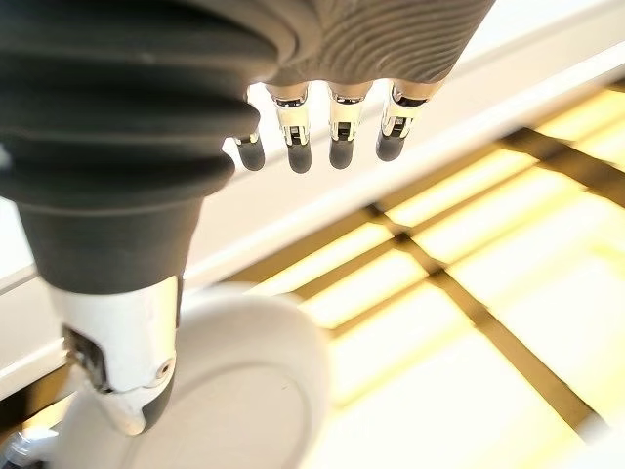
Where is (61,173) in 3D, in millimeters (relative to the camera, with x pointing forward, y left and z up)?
(45, 34, 11)

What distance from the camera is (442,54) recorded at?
9.0cm

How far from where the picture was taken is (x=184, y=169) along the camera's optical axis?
54 mm

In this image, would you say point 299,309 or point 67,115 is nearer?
point 67,115

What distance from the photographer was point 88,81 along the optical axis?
0.137ft

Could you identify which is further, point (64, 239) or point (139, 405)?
point (139, 405)

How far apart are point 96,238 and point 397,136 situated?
14.2 centimetres

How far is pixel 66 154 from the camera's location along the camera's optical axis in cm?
4.5

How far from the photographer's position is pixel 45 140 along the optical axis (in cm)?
4.3

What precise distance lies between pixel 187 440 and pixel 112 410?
0.584 ft

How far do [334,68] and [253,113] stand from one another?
3.6cm

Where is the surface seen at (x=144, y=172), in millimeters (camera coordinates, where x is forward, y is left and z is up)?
(49, 25, 12)

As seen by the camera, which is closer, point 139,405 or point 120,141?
point 120,141

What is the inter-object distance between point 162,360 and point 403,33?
99 mm

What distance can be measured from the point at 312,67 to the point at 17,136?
2.78 inches

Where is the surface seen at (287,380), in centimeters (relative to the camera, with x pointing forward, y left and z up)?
(24.3, 0.9, -10.5)

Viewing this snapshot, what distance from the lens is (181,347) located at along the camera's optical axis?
0.676ft

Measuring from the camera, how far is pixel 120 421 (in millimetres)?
76

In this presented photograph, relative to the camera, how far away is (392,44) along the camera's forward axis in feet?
0.270

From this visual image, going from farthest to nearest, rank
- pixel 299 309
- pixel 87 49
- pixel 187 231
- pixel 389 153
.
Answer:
pixel 299 309 → pixel 389 153 → pixel 187 231 → pixel 87 49

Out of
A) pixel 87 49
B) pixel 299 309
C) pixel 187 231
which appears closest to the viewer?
pixel 87 49

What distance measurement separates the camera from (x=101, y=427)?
0.191 metres
